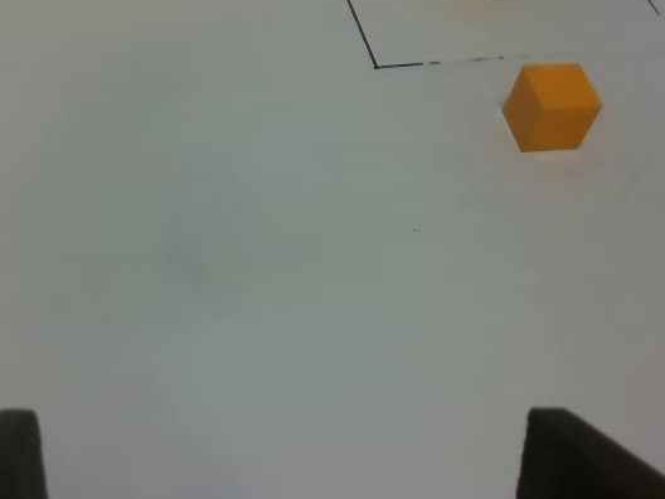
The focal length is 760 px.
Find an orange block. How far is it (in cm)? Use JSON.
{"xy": [552, 110], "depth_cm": 46.5}
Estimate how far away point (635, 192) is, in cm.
47.7
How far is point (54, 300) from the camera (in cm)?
40.9
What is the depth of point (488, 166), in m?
0.483
